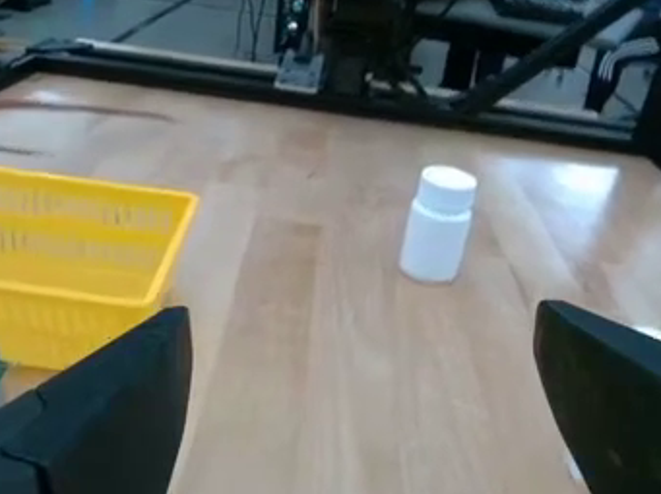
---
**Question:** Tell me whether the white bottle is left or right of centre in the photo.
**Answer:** right

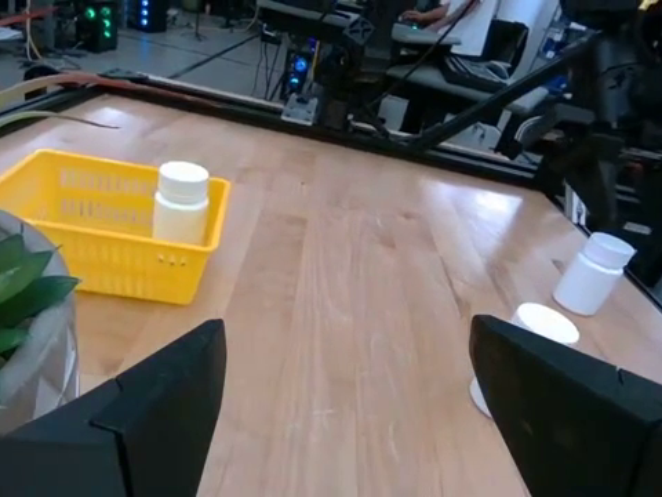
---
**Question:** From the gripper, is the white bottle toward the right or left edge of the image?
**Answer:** right

